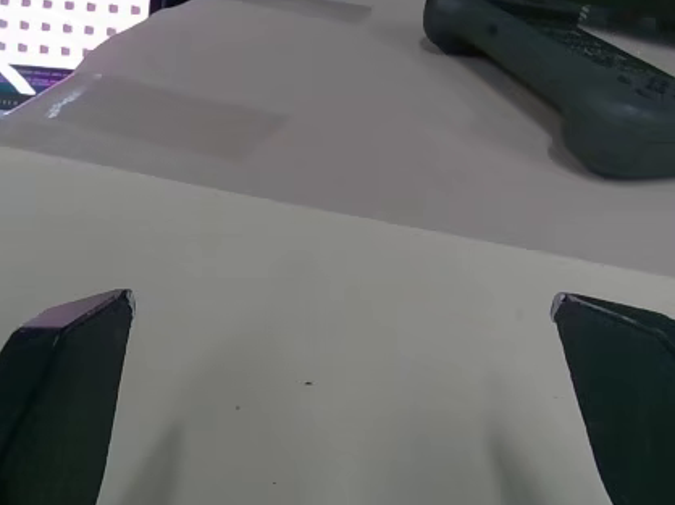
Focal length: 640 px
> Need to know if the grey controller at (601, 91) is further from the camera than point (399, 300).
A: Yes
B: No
A: Yes
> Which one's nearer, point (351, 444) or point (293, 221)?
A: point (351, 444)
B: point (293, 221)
A: point (351, 444)
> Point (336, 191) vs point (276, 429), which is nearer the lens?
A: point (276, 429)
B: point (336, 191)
A: point (276, 429)
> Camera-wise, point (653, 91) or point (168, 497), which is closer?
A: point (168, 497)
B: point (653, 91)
A: point (168, 497)
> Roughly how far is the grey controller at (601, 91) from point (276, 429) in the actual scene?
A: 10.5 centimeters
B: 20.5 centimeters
B: 20.5 centimeters
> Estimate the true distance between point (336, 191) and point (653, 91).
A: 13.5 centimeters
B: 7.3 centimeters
A: 13.5 centimeters
